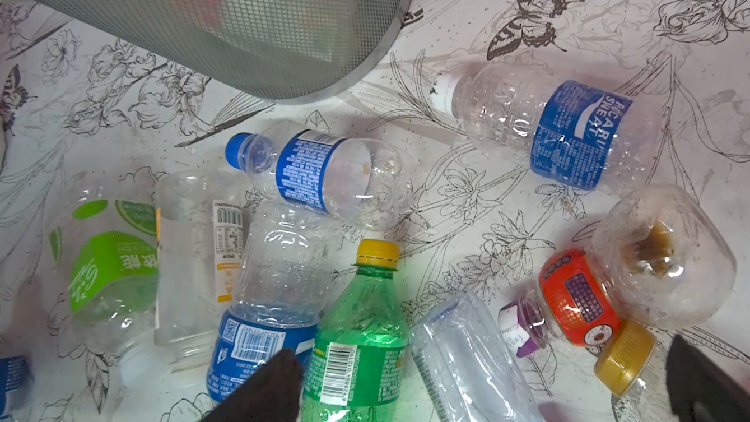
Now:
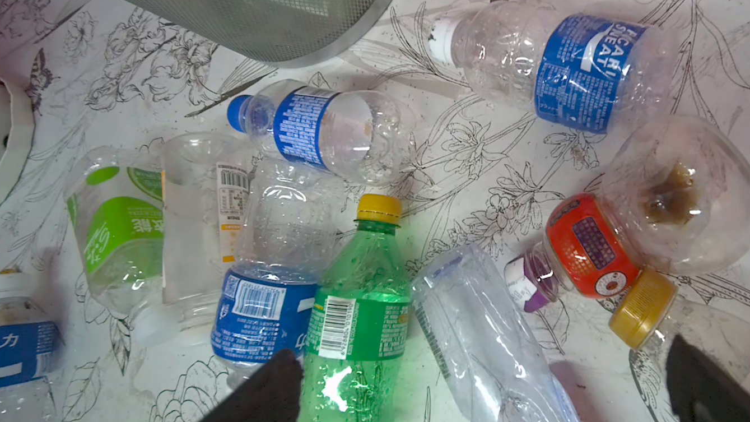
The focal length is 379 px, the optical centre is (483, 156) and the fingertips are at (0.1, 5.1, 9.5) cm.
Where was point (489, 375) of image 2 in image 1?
[481, 416]
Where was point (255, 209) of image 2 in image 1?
[257, 253]
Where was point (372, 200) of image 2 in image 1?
[372, 245]
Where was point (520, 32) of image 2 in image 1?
[518, 93]
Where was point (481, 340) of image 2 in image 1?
[474, 381]
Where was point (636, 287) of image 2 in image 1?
[620, 338]
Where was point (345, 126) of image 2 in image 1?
[345, 169]
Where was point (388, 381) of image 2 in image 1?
out of view
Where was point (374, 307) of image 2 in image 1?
[374, 353]
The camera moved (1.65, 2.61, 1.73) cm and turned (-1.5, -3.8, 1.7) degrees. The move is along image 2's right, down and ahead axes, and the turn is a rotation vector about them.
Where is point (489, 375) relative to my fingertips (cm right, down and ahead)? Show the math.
Match in image 1: (481, 416)
Lens distortion: small, but non-square pixels can throw off triangulation
Depth: about 21.2 cm
Right of the camera: about 0.3 cm
Down from the camera: about 11.5 cm
Offset = (right, down, depth) - fingertips = (0.3, 11.5, 21.2) - (0.1, 5.1, 9.5) = (0.2, 6.4, 11.7) cm
Between the fingers? no
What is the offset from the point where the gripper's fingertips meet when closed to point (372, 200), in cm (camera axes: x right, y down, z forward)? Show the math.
Match in image 1: (372, 245)
Lens distortion: small, but non-square pixels can throw off triangulation
Depth: about 25.9 cm
Right of the camera: about -7.6 cm
Down from the camera: about 2.8 cm
Offset = (right, down, depth) - fingertips = (-7.6, 2.8, 25.9) - (0.1, 5.1, 9.5) = (-7.7, -2.3, 16.4) cm
Between the fingers? no
